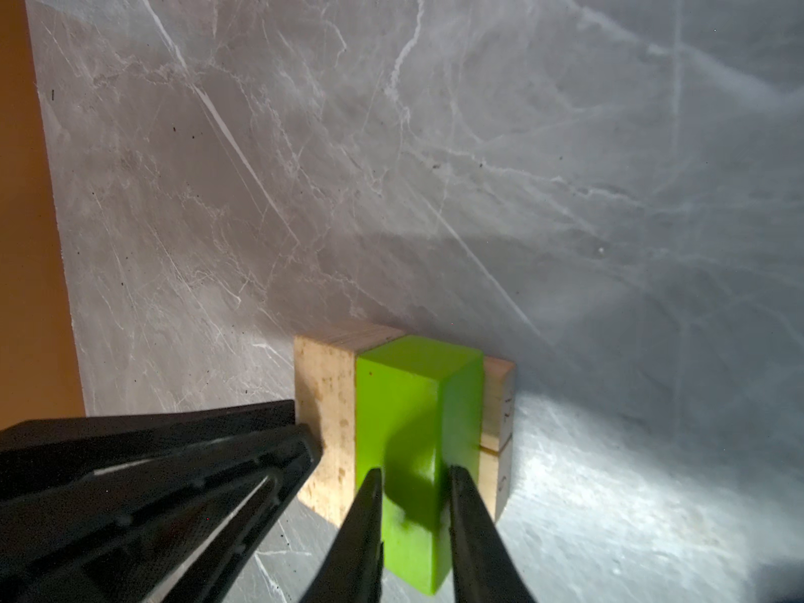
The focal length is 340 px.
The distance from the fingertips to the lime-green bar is 0.030 m.
